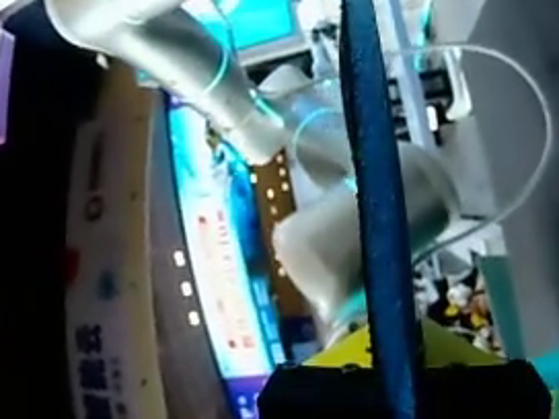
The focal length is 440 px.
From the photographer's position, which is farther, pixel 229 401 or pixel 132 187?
pixel 229 401

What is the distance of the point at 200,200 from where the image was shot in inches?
268.06

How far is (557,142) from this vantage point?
19.32 inches

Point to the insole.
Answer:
(381,247)

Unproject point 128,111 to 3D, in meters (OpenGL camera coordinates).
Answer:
(-2.166, 1.254, -5.736)

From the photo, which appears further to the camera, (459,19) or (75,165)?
(75,165)

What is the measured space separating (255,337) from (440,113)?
4.883 metres

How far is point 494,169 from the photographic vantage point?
848 millimetres

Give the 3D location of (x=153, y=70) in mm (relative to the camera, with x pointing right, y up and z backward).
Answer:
(-163, 161, -504)

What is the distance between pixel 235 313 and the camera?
6.944 metres

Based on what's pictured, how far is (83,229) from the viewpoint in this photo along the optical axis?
5.767 meters

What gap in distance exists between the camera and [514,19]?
529 millimetres

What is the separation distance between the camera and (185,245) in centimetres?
690.0

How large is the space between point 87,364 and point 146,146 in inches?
124.51

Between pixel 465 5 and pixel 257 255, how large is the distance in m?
4.919

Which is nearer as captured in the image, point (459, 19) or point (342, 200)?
point (342, 200)

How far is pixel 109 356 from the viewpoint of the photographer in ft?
18.054

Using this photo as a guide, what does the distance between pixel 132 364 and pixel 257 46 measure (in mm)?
5199
